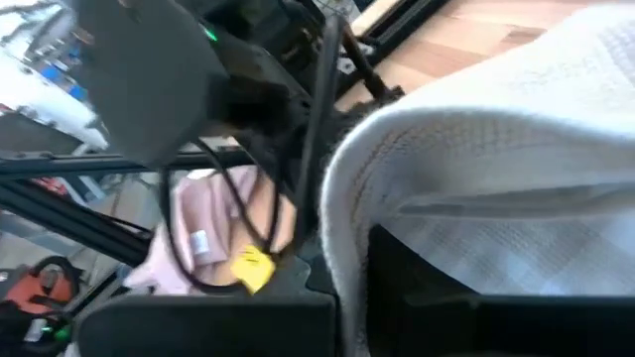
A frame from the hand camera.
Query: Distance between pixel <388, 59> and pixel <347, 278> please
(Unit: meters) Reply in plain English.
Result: The Euclidean distance from pixel <388, 59> to pixel <347, 278> measures 0.423 m.
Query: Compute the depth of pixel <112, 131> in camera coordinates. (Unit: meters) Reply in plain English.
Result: Looking through the camera, pixel <112, 131> is about 0.135 m away.
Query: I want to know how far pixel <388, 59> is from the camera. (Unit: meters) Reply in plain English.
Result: From where the picture was taken, pixel <388, 59> is about 0.441 m away.
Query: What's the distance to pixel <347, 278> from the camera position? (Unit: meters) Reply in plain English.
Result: Pixel <347, 278> lies at roughly 0.073 m from the camera.
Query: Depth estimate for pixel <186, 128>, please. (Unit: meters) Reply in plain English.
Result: Pixel <186, 128> lies at roughly 0.132 m from the camera.
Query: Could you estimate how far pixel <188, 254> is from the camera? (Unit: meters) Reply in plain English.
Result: In this image, the depth of pixel <188, 254> is roughly 0.365 m.
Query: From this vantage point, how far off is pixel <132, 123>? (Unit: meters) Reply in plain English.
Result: By my estimate, pixel <132, 123> is 0.134 m from the camera.
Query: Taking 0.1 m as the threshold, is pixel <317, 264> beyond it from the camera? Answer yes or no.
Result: no
